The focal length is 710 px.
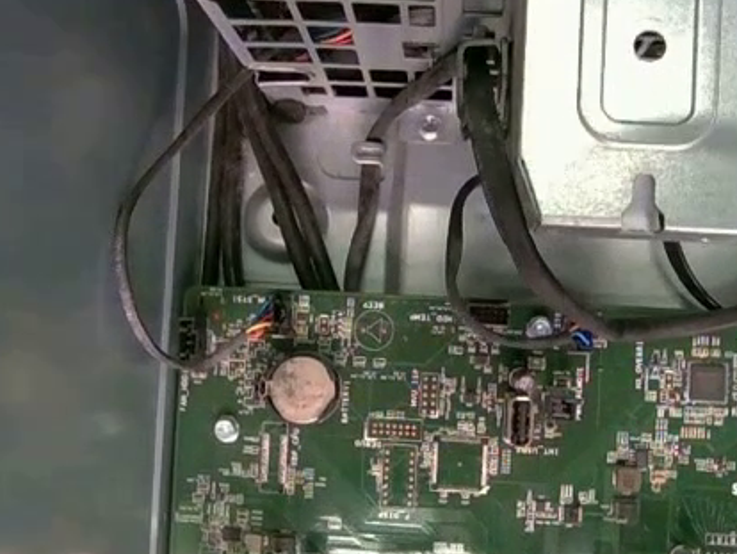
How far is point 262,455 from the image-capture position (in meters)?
0.22

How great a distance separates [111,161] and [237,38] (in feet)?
0.15

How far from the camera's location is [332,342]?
0.22 metres

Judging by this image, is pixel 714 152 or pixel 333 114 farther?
pixel 333 114

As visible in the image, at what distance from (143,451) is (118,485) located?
0.66 inches

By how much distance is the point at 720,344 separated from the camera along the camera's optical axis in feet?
0.67

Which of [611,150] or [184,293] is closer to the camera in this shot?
[611,150]

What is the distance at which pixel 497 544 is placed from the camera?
0.21 m

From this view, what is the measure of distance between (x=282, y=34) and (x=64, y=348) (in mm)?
94

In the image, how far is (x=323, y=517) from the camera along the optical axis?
0.21 m

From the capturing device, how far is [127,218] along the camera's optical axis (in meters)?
0.19

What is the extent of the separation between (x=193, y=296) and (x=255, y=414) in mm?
41

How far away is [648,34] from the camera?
5.35 inches

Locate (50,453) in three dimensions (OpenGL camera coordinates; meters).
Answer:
(-0.070, -0.039, -0.159)

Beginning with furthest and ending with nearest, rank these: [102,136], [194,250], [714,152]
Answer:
1. [194,250]
2. [102,136]
3. [714,152]

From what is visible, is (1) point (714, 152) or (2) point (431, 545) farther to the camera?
(2) point (431, 545)

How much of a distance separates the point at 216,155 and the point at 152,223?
0.04m

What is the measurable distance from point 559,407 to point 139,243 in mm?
130

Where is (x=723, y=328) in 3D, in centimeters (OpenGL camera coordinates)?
(10.4, -1.5, -19.9)

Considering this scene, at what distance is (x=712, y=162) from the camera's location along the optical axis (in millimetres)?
131

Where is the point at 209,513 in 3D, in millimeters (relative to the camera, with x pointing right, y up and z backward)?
(-49, -73, -217)

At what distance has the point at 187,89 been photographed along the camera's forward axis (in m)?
0.22

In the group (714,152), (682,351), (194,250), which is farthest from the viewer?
(194,250)
